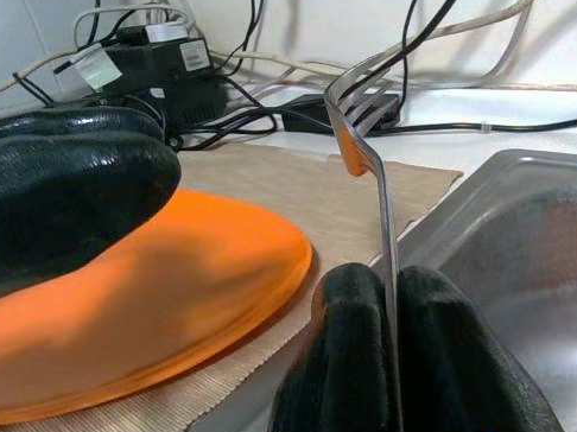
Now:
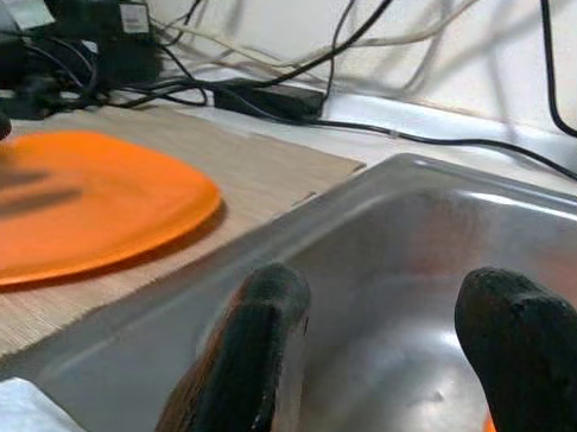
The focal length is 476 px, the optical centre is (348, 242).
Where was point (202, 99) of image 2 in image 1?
[272, 124]
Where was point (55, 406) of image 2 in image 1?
out of view
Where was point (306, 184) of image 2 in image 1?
[401, 210]
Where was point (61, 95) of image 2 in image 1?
hidden
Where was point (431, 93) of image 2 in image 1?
[524, 73]
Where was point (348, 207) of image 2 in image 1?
[454, 232]
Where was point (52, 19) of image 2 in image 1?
[120, 73]
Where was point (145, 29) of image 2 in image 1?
[206, 63]
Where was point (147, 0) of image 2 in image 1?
[204, 34]
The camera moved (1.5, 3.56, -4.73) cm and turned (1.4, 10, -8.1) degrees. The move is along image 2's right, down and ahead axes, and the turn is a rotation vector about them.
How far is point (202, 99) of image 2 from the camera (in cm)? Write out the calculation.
Same point in image 1: (272, 124)
Lens distortion: small
With the camera's turn undone = (272, 124) rotated by (-1.4, -10, 8.1) degrees = (202, 116)
Shift in y = 116 − 99 = 17 px
Pixels from centre = 116 − 242 = -126 px
Depth = (focal length × move down − pixels from centre × move ahead) / shift = (476 × 3.56 − (-126) × (-4.73)) / 17 = (1694.56 − 595.98) / 17 = 1098.58 / 17 = 64.6 cm
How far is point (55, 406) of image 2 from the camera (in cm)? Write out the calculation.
Same point in image 1: out of view, so can't triangulate
Estimated depth ≈ 17.8 cm
